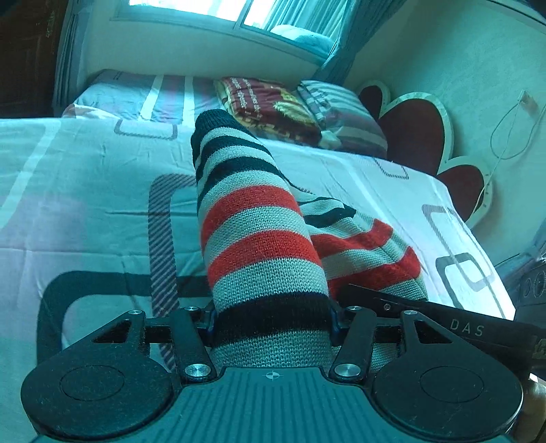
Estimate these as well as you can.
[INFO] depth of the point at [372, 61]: 159 centimetres
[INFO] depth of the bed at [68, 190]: 22 centimetres
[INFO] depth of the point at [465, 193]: 112 centimetres
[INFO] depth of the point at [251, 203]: 13 centimetres
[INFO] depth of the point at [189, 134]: 38 centimetres
